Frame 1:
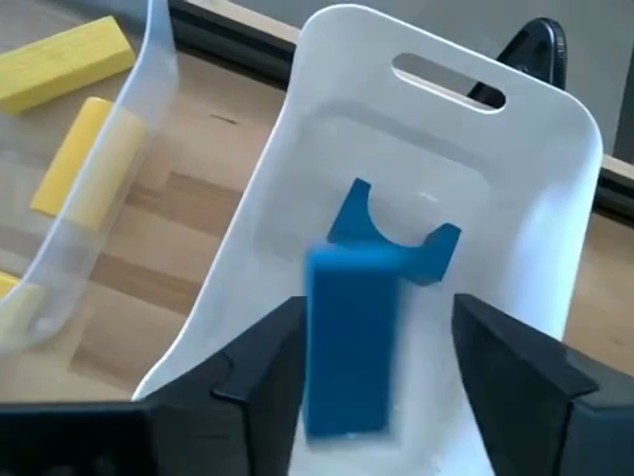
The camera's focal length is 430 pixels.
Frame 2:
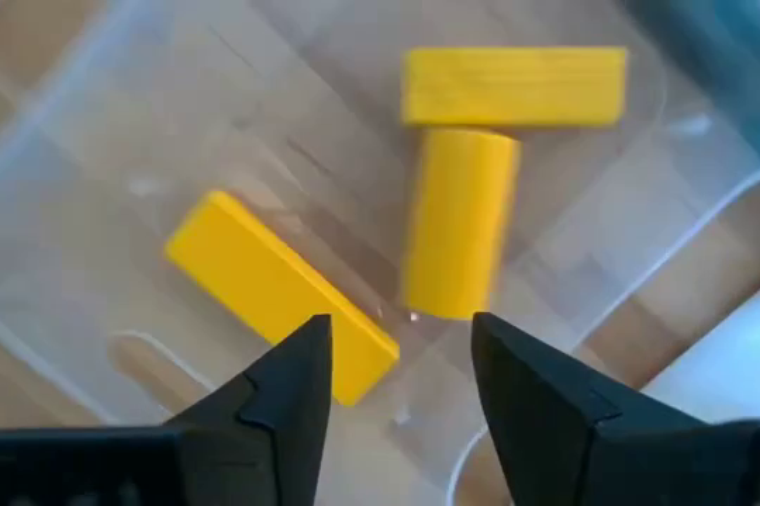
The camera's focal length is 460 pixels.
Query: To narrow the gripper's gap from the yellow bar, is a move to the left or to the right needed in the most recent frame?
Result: left
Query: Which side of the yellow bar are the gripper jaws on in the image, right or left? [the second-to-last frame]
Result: right
